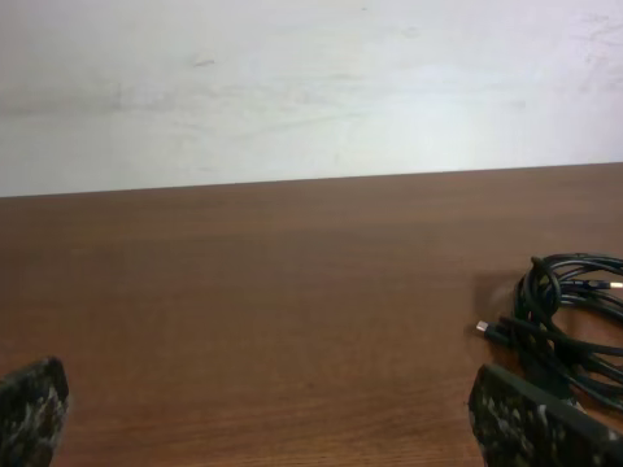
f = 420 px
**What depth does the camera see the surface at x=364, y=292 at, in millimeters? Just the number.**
404

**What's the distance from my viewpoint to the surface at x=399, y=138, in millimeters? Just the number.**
629

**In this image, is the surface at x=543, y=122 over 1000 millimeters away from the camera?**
No.

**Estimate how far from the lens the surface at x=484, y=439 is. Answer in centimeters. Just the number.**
9.5

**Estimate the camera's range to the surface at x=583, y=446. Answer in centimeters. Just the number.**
6.9

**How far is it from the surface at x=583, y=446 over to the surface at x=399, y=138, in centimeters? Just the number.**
59.2

